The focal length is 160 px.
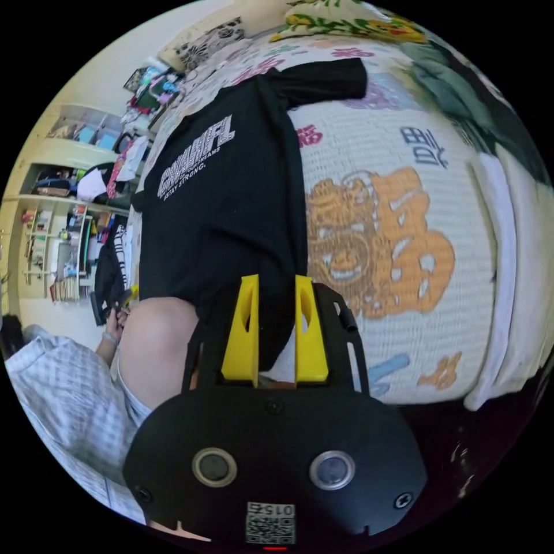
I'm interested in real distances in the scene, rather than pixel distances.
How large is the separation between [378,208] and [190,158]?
448 mm

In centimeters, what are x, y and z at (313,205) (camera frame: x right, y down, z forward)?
(4.3, -8.9, 17.5)

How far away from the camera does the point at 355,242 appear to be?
154 millimetres

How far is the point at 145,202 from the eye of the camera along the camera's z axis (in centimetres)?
45.0

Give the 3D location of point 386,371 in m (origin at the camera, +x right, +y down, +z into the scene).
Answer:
(0.124, 0.101, 0.140)

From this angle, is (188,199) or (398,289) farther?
(188,199)

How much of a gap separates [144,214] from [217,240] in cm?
46.9

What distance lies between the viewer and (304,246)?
0.177 metres

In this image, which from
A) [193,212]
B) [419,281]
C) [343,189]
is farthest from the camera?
[193,212]

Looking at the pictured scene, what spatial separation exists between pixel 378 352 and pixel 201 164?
0.461 meters

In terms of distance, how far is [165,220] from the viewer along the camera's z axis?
34.5 cm

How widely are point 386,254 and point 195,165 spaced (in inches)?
16.63

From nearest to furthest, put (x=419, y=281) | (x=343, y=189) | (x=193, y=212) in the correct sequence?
(x=419, y=281) < (x=343, y=189) < (x=193, y=212)

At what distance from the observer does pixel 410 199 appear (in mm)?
124

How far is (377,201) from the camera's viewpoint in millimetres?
140

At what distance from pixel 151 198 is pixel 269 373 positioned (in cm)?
64.6

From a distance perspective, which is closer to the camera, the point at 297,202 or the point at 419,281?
the point at 419,281

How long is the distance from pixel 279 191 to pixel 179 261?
242 mm

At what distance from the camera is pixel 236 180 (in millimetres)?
228

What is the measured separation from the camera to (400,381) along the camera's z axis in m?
0.134

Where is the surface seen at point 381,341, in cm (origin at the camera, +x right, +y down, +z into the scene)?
(11.0, 6.3, 14.2)

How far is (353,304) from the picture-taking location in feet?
0.512

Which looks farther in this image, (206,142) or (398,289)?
(206,142)
